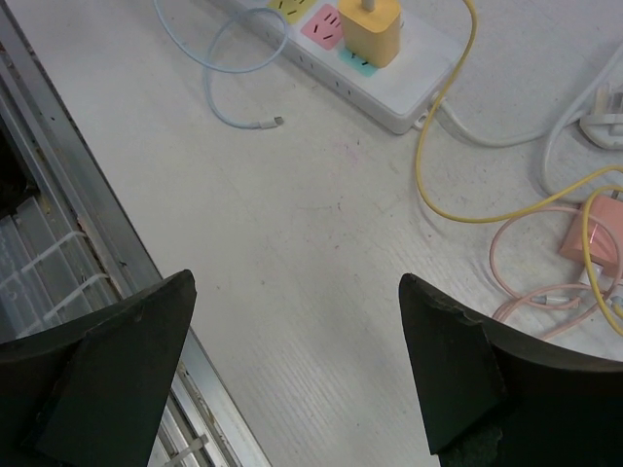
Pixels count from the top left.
Does moving the pink charger at <606, 208> to the image centre require decreasing its x-coordinate? -> Yes
For a vector drawn from the pink charger at <606, 208> to the power strip at <394, 92> in image coordinates, does its horizontal component point left or right? -> Left
